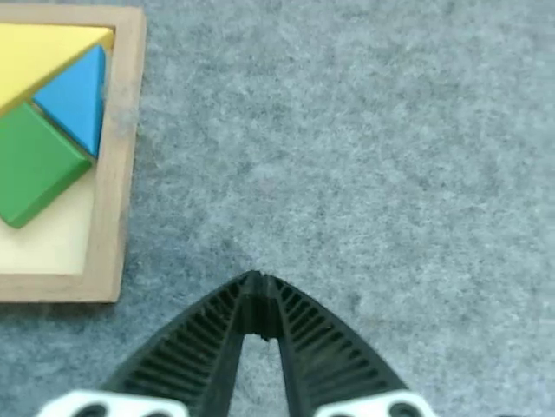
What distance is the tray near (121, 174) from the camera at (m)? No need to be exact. approximately 0.14 metres
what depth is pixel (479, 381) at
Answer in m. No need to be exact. approximately 0.14 metres
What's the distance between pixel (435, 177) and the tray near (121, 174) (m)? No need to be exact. approximately 0.12 metres
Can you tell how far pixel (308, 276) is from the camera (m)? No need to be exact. approximately 0.15 metres
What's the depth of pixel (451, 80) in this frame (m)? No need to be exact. approximately 0.17 metres
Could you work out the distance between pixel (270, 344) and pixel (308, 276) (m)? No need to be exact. approximately 0.03 metres
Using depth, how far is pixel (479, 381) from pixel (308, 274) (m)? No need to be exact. approximately 0.07 metres
